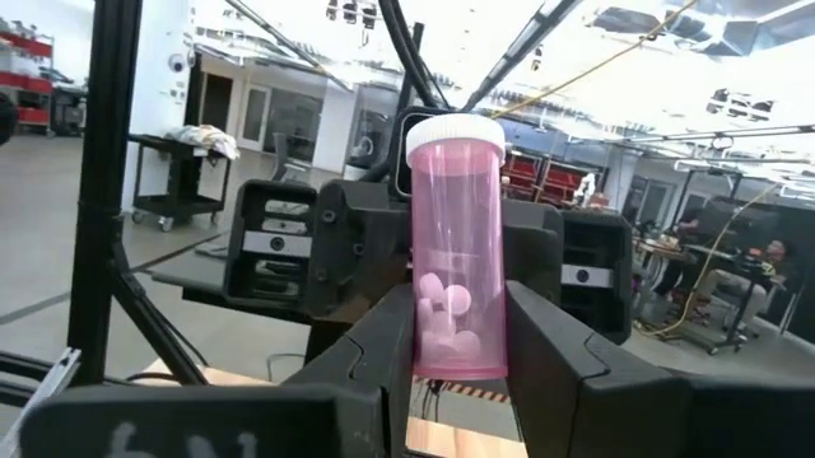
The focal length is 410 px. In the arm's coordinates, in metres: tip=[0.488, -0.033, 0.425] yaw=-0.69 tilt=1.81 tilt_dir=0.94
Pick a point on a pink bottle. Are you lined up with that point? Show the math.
Pink bottle: at (453, 140)
Spot straight below the gripper: (452, 301)
Offset right in the picture ~ -0.010 m
Offset up in the picture ~ -0.002 m
Picture right, in the arm's axes = (cos(yaw), sin(yaw)) = (cos(-0.69), sin(-0.69)) = (0.771, -0.637)
Picture up, in the arm's axes = (-sin(yaw), cos(yaw)) = (0.637, 0.771)
Move = offset right * picture right + offset up * picture up = -0.010 * (0.771, -0.637) + (-0.002) * (0.637, 0.771) = (-0.009, 0.005) m
New position = tip + move = (0.488, -0.033) + (-0.009, 0.005) = (0.479, -0.028) m
Distance to move = sqrt((-0.009)**2 + 0.005**2) = 0.010 m
Lined up (within 0.02 m)? 0.010 < 0.02, so yes
